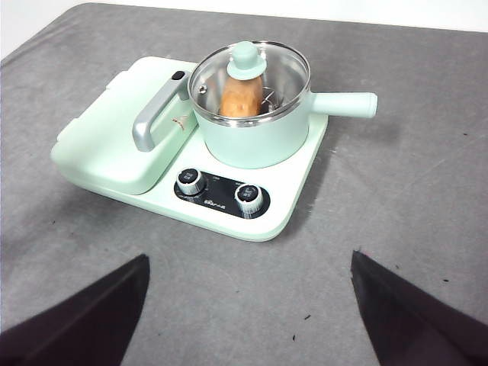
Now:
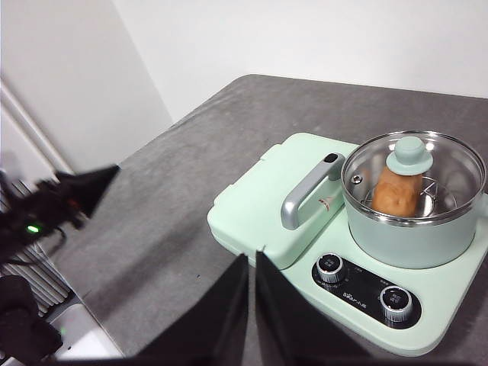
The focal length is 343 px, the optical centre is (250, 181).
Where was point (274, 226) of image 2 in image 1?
[127, 151]
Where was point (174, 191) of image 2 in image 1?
[8, 139]
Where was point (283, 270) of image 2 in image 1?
[144, 193]
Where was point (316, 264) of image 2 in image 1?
[177, 180]
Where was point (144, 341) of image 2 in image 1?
[0, 301]
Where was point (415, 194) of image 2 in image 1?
[255, 99]
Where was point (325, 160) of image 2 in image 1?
[172, 78]
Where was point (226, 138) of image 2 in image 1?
[65, 74]
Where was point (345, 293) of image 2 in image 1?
[206, 201]
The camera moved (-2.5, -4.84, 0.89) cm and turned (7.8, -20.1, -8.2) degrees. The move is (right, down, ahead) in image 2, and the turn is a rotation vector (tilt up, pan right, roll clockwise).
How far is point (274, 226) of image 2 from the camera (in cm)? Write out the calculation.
In image 1: (127, 151)
Lens distortion: small
Corrected for the turn = (127, 151) rotated by (-7.8, 20.1, 8.2) degrees = (254, 191)
Parallax in y = 191 - 226 = -35 px
Pixels from centre = 191 - 181 = 10 px
Depth = (focal length * move down - pixels from centre * move ahead) / parallax = (343 * (-4.84) - 10 * 0.89) / (-35) = (-1660.12 - 8.9) / (-35) = -1669.02 / (-35) = 47.7 cm
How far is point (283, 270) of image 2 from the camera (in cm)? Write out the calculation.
In image 1: (144, 193)
Lens distortion: small
Corrected for the turn = (144, 193) rotated by (-7.8, 20.1, 8.2) degrees = (263, 233)
Parallax in y = 233 - 270 = -37 px
Pixels from centre = 233 - 181 = 52 px
Depth = (focal length * move down - pixels from centre * move ahead) / parallax = (343 * (-4.84) - 52 * 0.89) / (-37) = (-1660.12 - 46.28) / (-37) = -1706.4 / (-37) = 46.1 cm
